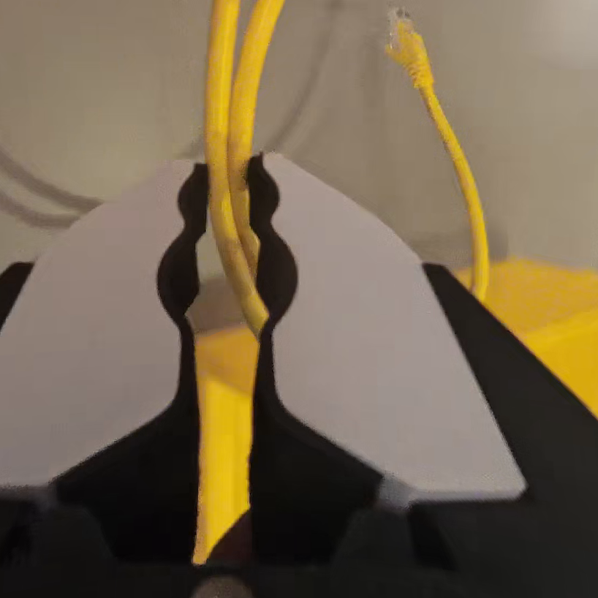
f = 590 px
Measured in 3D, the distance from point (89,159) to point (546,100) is 32.7 cm.
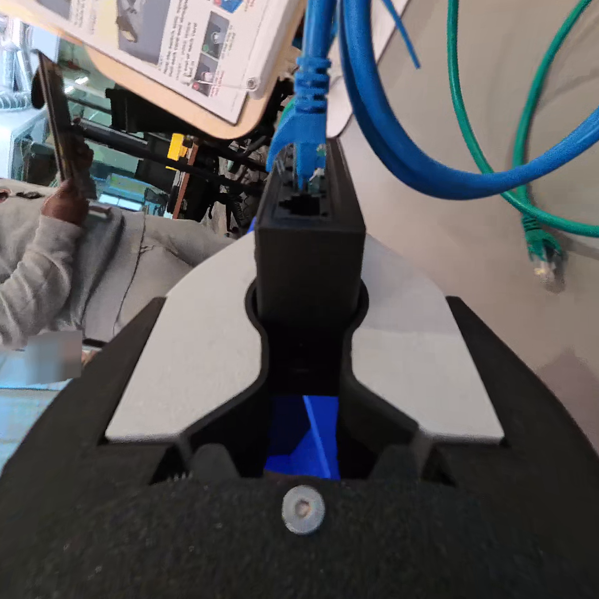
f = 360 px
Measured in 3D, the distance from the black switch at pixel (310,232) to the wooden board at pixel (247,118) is 38.3 cm.
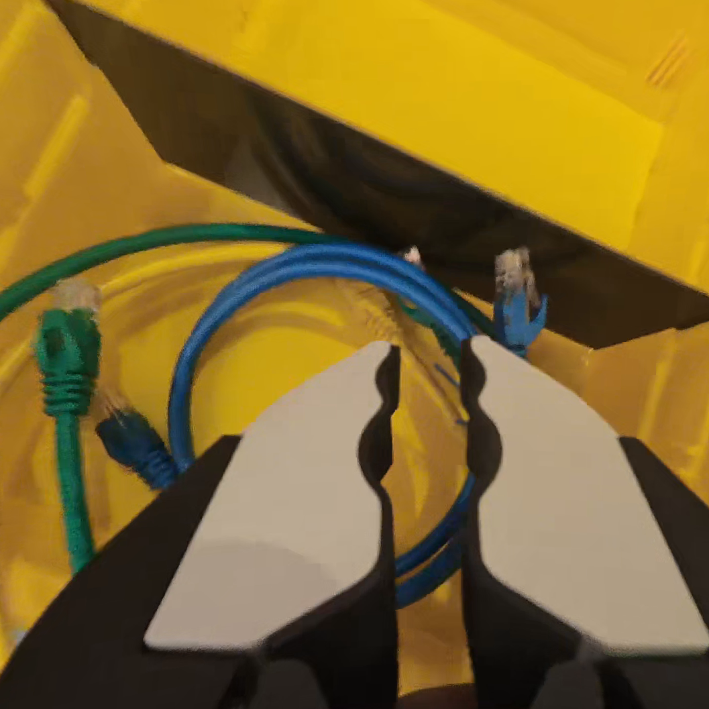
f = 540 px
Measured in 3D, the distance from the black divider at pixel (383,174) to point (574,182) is 11.5 cm.
